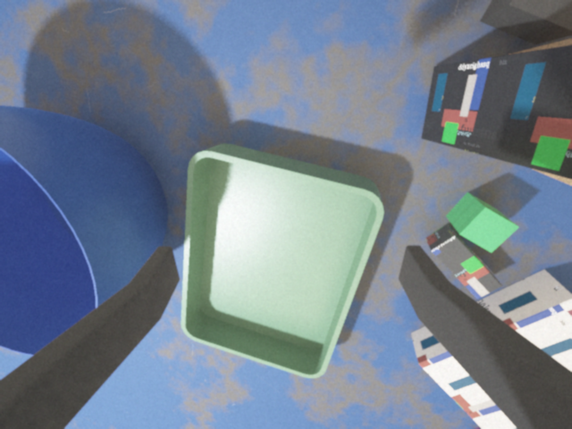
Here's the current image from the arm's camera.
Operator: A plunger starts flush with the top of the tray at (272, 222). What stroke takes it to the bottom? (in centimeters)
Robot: 4.0 cm
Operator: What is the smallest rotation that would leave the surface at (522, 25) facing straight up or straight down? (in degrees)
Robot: 90 deg
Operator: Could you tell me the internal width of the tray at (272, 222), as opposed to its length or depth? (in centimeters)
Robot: 18.2 cm
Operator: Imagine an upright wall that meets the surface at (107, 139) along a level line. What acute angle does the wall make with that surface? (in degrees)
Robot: 16 deg
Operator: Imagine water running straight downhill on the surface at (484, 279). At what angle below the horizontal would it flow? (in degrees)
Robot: 0 deg
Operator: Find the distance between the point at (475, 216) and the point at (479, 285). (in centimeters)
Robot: 8.3 cm
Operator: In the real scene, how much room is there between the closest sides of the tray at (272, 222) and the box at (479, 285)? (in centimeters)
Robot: 5.9 cm
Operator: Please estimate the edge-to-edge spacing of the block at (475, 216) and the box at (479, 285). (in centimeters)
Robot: 0.6 cm
